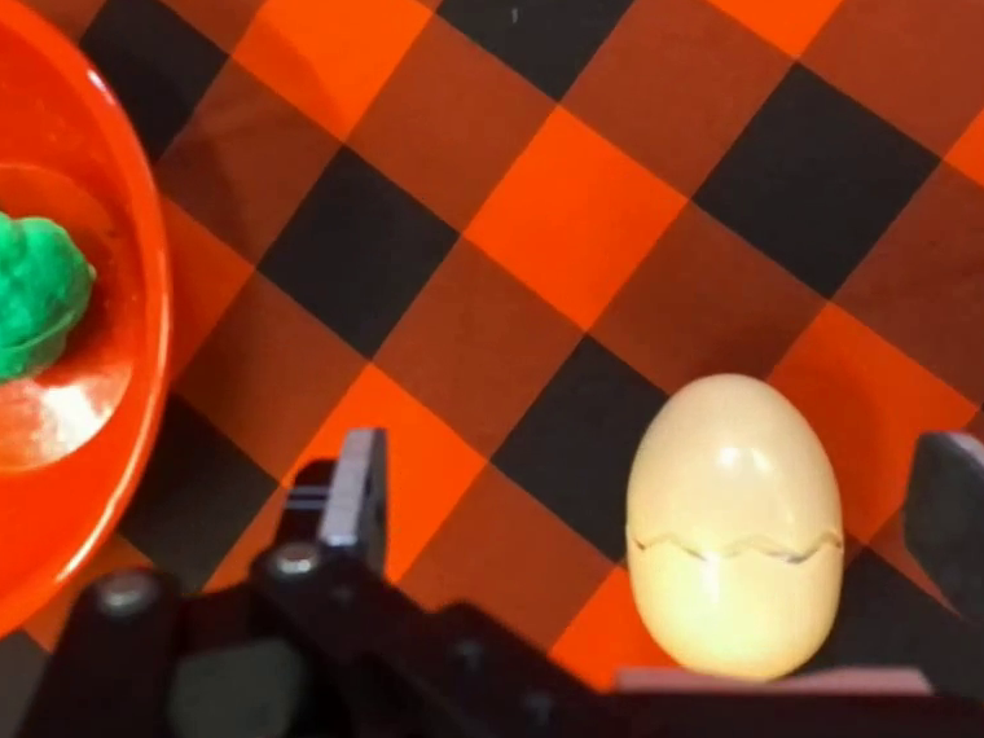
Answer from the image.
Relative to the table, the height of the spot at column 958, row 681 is 0.0 cm.
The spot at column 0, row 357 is 3.9 cm above the table.
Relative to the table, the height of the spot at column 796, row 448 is 3.7 cm.
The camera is 24.2 cm above the table.
